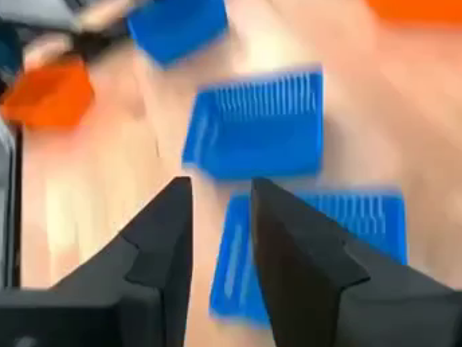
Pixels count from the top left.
**Must the jaws be moved left so they line up with the blue basket at 257,124?**
No

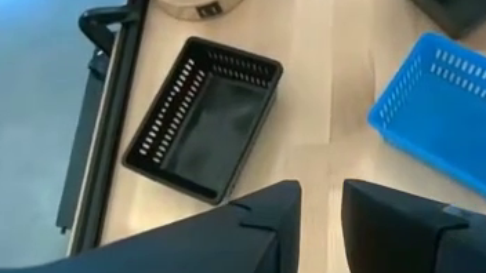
**Must the jaws be moved left so they line up with the blue basket at 463,113?**
No

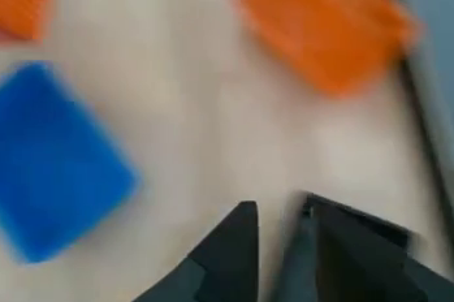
**Must the jaws be moved left so they line up with the orange basket at 316,11?**
No

